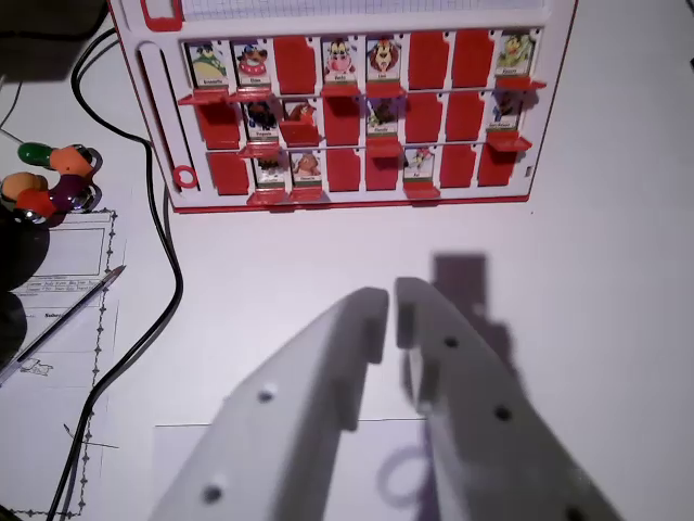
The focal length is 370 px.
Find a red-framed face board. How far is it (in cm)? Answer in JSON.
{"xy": [283, 105], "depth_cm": 28.1}
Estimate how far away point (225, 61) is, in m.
0.261
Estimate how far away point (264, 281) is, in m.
0.322
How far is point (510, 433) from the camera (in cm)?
5.4
